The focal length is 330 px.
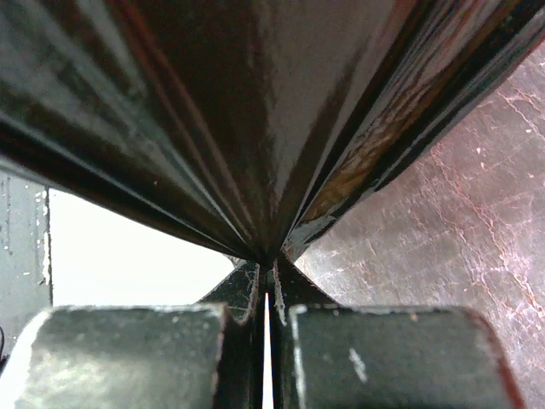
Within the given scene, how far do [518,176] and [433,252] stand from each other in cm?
7.4

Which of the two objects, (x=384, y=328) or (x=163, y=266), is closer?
(x=384, y=328)

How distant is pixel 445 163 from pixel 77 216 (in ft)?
0.959

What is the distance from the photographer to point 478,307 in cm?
20.8

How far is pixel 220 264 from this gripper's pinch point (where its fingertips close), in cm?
10.9

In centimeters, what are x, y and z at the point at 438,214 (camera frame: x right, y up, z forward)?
(11.2, -0.6, 22.2)

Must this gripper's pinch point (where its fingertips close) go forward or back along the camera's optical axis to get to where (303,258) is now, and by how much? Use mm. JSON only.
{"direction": "forward", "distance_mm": 87}

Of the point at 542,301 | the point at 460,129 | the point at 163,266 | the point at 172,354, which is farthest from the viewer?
the point at 163,266

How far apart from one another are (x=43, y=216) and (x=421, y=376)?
1.103ft

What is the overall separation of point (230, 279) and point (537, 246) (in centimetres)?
21.0

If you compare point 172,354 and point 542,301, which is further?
point 542,301

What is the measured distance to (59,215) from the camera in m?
0.287

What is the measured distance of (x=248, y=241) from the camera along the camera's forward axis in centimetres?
11.3

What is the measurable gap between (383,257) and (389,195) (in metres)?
0.043

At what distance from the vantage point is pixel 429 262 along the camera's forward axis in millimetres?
218

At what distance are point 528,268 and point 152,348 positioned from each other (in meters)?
0.246

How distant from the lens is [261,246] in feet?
0.375

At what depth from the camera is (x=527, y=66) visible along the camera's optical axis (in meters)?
0.226

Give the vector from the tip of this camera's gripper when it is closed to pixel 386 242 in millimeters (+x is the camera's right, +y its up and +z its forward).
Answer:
(80, -7, 77)

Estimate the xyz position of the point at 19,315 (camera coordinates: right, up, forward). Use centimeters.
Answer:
(-21.1, -9.2, 27.7)

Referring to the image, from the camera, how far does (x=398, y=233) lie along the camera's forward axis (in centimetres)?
22.6

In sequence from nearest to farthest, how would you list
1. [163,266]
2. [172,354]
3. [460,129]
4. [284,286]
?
[172,354] → [284,286] → [460,129] → [163,266]

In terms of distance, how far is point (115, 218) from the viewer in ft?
0.901

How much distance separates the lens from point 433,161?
22.9 cm

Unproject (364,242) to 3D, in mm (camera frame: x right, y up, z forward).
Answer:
(64, -25, 229)

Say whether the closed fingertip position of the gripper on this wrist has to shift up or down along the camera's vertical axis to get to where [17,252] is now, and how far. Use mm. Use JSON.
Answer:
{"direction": "down", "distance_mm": 23}
